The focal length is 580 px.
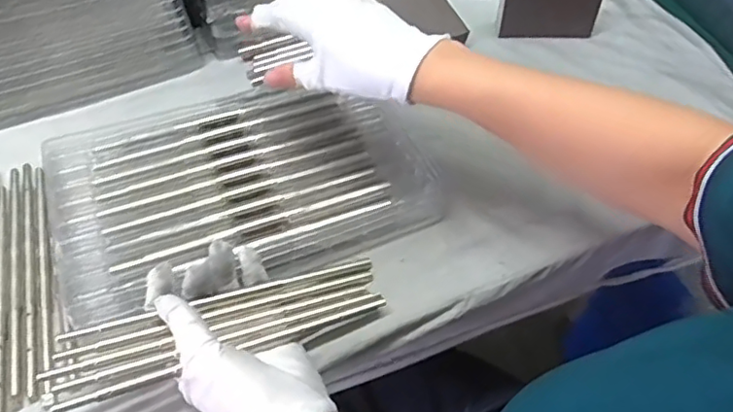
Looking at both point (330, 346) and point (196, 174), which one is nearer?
point (330, 346)

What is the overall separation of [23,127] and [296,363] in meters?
0.354

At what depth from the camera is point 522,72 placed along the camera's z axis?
0.396 metres

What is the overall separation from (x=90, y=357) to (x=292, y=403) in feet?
0.417

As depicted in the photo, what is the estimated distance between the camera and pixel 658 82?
1.872ft

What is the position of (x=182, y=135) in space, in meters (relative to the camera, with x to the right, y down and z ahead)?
(-0.153, -0.058, 0.484)

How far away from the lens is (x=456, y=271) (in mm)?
445

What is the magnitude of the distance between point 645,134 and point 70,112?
0.484 m

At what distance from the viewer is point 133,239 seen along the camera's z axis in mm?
427

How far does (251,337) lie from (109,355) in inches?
3.38

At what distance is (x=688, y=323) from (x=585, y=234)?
0.550 feet

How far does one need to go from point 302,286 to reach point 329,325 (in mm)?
39

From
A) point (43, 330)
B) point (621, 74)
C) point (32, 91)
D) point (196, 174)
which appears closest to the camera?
point (43, 330)

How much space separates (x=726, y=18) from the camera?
1.916 ft

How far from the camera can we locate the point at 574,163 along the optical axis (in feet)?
1.313

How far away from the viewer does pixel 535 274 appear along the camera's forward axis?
45.1cm

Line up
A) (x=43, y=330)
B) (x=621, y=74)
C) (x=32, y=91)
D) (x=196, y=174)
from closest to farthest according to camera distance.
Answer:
(x=43, y=330), (x=196, y=174), (x=32, y=91), (x=621, y=74)

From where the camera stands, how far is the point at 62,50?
50.4 cm

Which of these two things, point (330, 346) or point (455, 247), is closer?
point (330, 346)

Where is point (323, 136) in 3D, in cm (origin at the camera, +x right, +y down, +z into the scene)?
(-3.6, -5.9, 49.2)

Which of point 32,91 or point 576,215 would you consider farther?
point 32,91

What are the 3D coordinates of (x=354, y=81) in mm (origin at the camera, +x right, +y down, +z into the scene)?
(-8, -87, 408)

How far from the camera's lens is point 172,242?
0.427m
